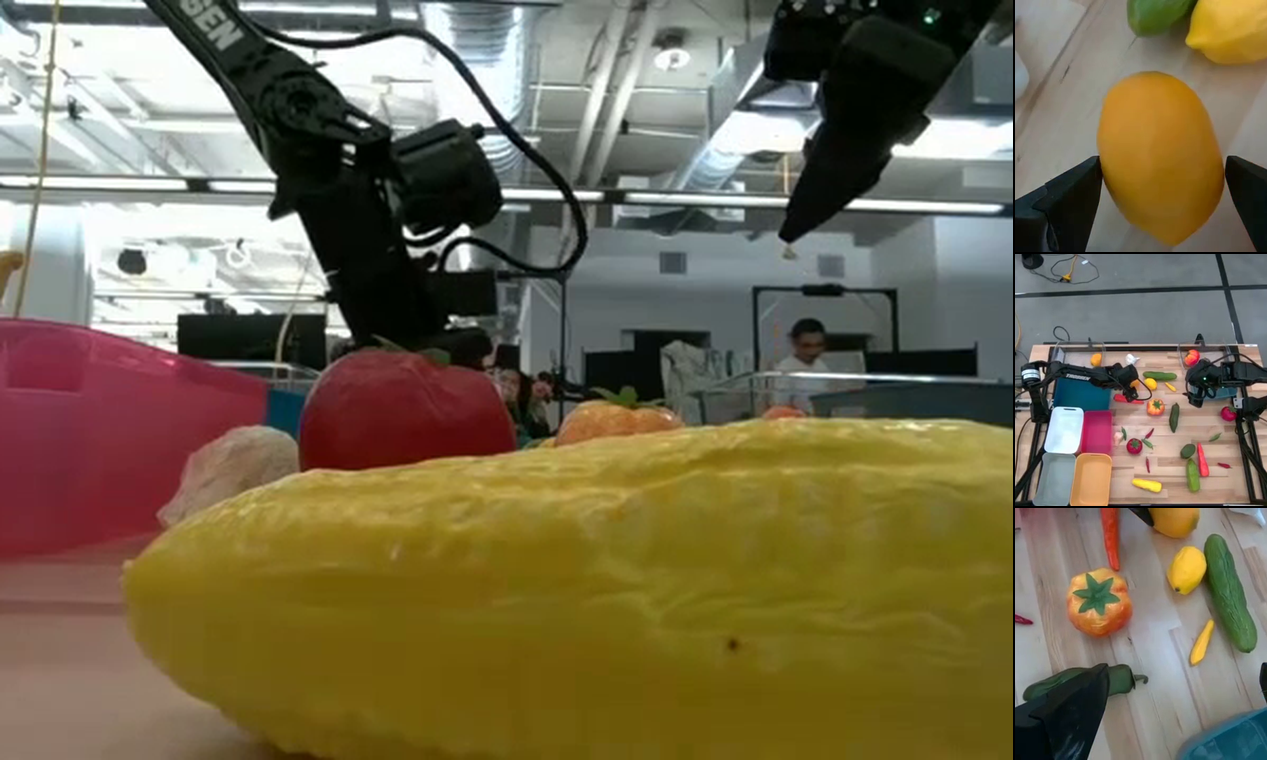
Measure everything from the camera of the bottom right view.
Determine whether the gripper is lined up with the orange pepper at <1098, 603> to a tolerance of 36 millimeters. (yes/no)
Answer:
No
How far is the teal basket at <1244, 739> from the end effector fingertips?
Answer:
0.218 meters
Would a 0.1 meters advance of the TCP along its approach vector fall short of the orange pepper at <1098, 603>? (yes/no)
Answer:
Yes
